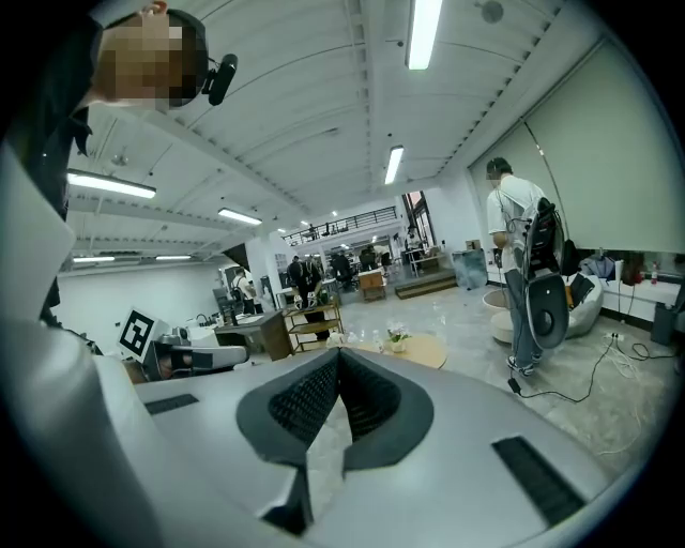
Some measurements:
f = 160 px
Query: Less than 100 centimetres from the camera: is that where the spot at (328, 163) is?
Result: No
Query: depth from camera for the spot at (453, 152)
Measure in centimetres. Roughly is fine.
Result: 250 centimetres
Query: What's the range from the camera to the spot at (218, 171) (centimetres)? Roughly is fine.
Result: 180 centimetres
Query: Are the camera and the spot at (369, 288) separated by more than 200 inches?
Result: No
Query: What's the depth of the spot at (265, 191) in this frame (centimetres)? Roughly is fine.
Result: 249 centimetres
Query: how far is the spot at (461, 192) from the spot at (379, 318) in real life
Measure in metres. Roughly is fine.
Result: 3.30 metres
